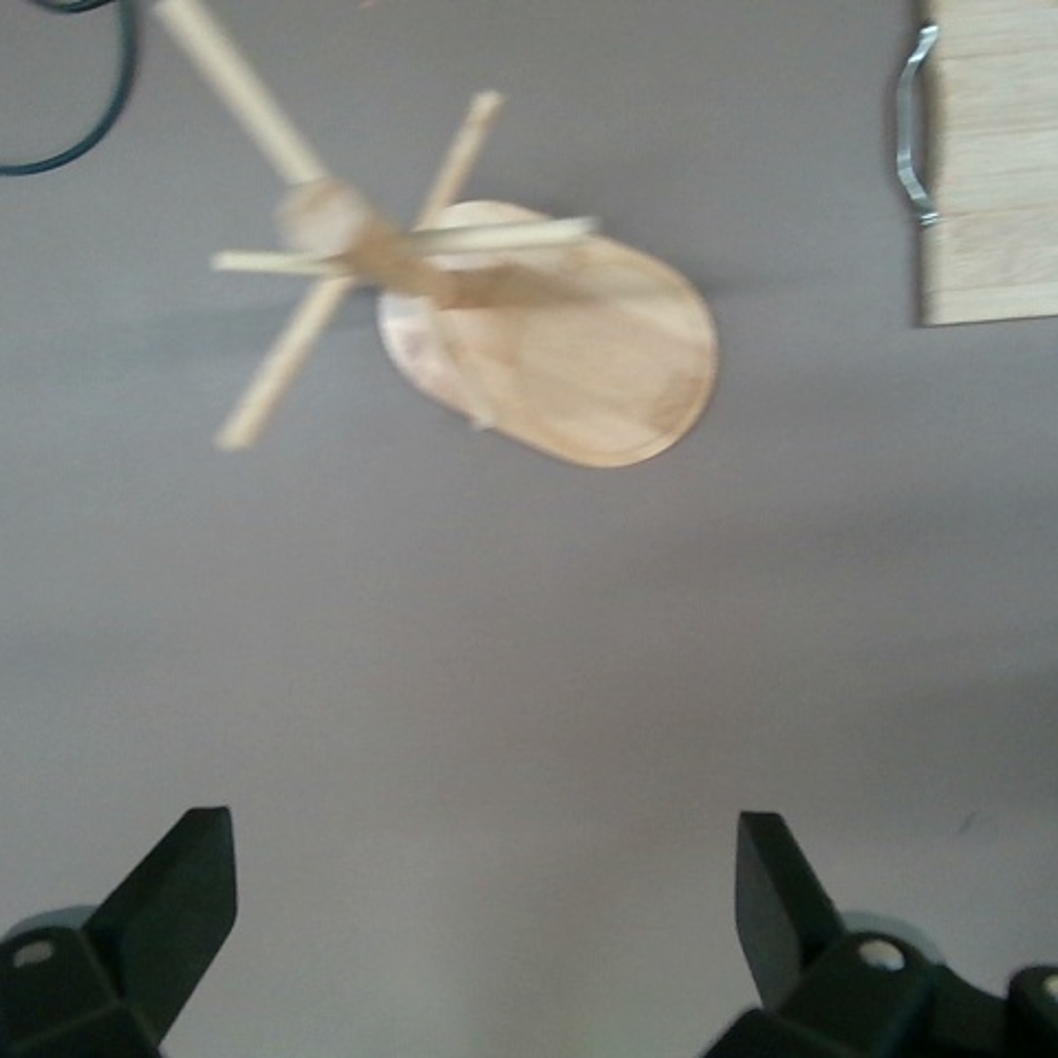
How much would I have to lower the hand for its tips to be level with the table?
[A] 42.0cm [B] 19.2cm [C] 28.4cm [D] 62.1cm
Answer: [A] 42.0cm
